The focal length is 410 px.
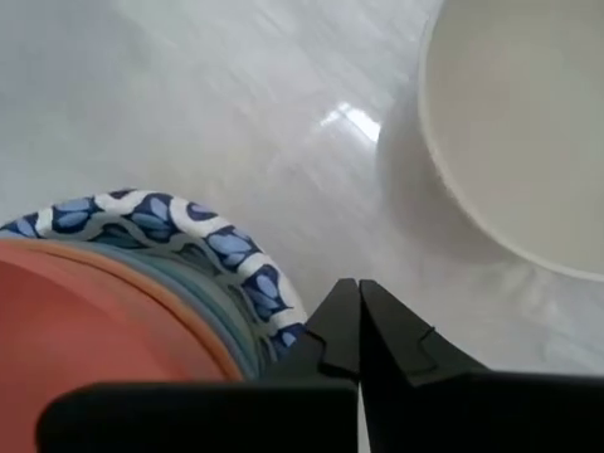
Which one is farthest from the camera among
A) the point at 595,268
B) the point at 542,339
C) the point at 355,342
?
the point at 542,339

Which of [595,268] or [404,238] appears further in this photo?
[404,238]

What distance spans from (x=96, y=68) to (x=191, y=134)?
83mm

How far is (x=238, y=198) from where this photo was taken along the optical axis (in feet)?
0.83

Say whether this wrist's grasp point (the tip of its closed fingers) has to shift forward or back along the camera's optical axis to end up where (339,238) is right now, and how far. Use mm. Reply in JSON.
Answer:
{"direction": "forward", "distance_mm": 136}

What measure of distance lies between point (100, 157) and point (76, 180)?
2.1cm

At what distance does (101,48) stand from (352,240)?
21.1cm

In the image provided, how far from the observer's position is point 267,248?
248 millimetres

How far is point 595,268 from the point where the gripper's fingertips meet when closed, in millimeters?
109

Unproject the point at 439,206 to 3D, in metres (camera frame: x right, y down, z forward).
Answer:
(0.082, -0.012, 0.241)

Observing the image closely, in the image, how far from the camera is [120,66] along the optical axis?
0.27 metres

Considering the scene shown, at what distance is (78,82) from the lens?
0.28 metres

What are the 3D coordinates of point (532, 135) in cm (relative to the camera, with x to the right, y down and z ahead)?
(13.3, -5.2, 23.2)

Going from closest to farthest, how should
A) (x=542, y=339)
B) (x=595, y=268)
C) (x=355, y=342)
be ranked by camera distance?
(x=355, y=342), (x=595, y=268), (x=542, y=339)

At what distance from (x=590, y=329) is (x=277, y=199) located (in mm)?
193

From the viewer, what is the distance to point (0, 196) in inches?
10.60

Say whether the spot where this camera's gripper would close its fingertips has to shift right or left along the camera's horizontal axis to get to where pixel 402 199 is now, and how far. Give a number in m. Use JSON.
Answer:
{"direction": "right", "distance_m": 0.047}

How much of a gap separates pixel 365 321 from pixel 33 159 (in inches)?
10.76

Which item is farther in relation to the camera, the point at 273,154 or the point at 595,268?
the point at 273,154

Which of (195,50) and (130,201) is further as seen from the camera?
(195,50)

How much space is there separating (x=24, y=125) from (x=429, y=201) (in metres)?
0.27

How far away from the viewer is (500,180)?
0.23 meters

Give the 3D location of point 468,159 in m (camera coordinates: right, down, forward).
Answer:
(0.094, -0.038, 0.228)

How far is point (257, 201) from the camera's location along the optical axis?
0.829ft

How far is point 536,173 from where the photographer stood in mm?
226

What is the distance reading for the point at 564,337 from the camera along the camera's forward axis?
22.4 cm

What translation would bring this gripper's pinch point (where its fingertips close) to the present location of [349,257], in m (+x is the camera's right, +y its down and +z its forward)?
(0.015, -0.001, 0.134)
